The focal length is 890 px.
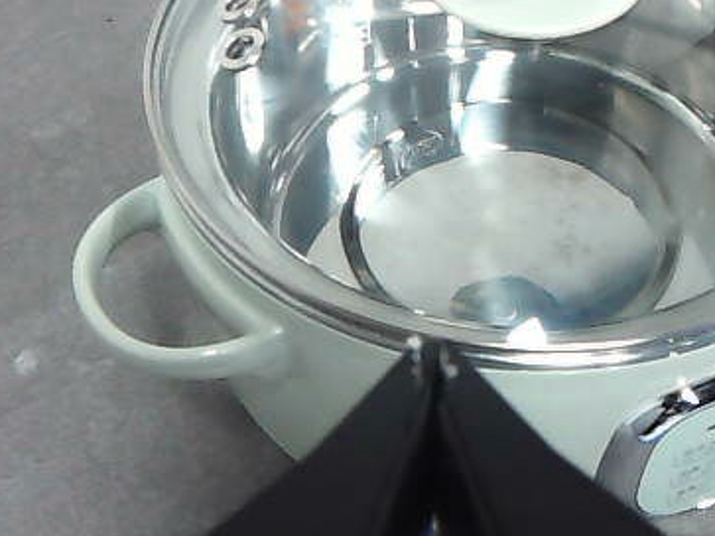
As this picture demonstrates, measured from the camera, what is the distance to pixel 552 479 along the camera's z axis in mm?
90

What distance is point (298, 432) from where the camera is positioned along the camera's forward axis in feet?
0.963

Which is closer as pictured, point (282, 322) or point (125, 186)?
point (282, 322)

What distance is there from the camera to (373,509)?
8.7cm

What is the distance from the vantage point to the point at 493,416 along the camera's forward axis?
4.13 inches

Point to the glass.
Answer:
(536, 93)

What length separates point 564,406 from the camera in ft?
0.745

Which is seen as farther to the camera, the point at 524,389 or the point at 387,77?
the point at 387,77

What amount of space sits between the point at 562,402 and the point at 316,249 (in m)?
0.149

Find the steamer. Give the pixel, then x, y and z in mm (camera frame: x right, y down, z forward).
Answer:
(282, 389), at (-22, 36, 273)

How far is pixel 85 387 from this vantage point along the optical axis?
38.3cm

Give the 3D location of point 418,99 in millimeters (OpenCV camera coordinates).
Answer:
(25, -71, 370)

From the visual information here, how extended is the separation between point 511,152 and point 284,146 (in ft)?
0.348

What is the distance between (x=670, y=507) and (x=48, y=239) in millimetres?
299

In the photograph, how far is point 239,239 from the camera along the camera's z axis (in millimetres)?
246

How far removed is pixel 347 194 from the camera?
369mm

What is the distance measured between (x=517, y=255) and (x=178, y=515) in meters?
0.162

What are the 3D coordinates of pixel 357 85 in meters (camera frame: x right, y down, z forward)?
(0.000, -0.074, 0.359)

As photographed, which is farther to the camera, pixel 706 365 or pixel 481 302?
pixel 481 302
